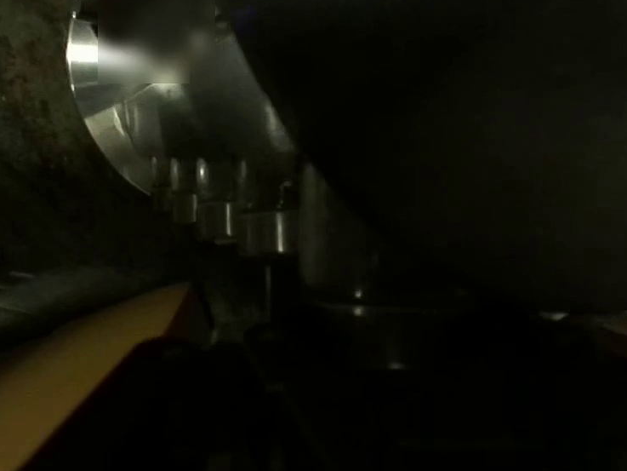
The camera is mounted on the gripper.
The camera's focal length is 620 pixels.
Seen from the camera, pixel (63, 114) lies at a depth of 38.8 cm.
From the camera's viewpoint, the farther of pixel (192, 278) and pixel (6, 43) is pixel (192, 278).
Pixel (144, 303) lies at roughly 39.7 cm from the camera.
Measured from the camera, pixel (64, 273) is 40.0 cm away.
